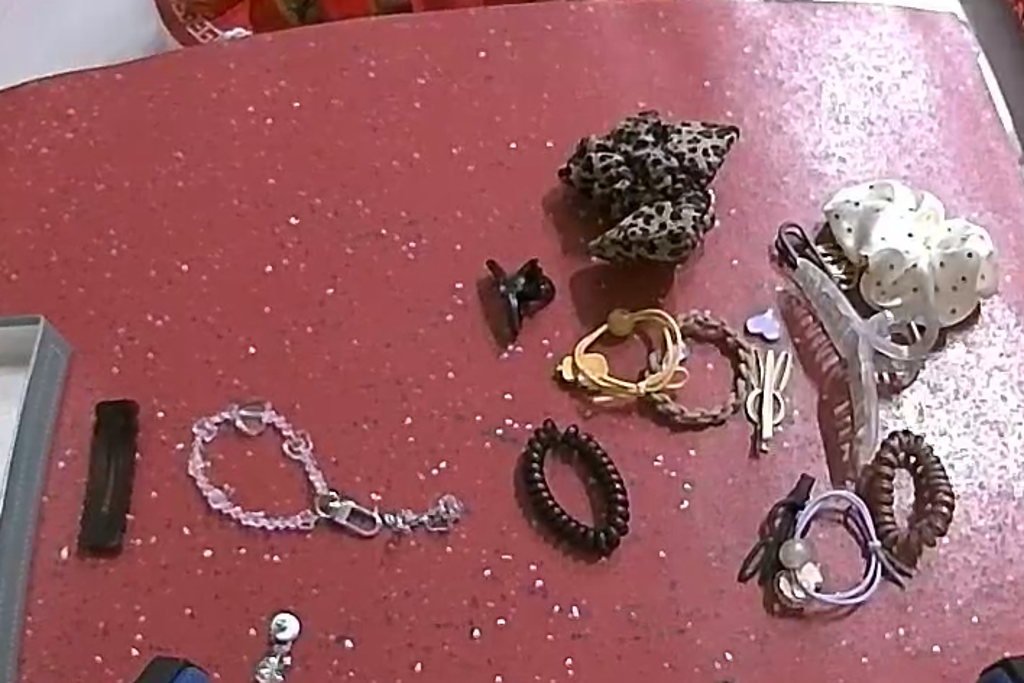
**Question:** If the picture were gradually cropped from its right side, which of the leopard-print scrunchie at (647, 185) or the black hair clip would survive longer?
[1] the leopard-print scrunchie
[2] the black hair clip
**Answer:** [2] the black hair clip

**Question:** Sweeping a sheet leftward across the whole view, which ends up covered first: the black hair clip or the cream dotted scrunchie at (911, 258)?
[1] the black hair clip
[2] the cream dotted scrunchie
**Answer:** [2] the cream dotted scrunchie

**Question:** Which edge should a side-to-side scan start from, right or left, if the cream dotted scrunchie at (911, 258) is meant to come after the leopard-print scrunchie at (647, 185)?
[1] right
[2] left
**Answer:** [2] left

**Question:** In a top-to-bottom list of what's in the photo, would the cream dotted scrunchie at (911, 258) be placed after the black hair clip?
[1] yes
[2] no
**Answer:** [2] no

